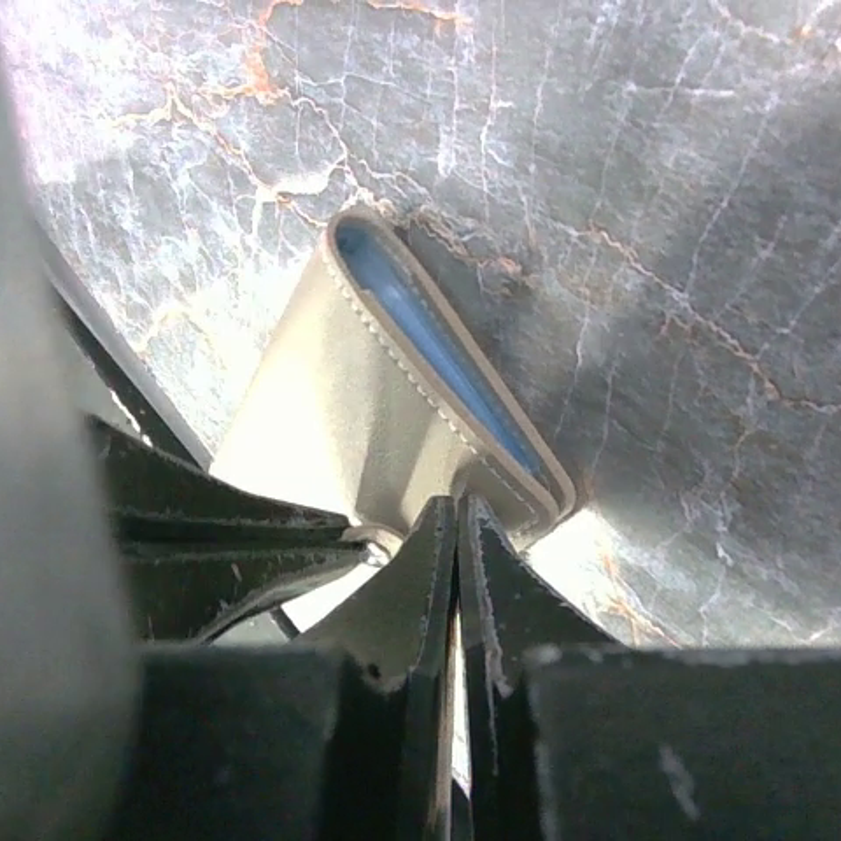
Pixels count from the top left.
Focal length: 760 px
How far does the hand have to reach forward to get level with the card holder at 379,421?
=> 17 millimetres
Relative to my gripper, is the card holder at 379,421 on the left or the right?
=> left
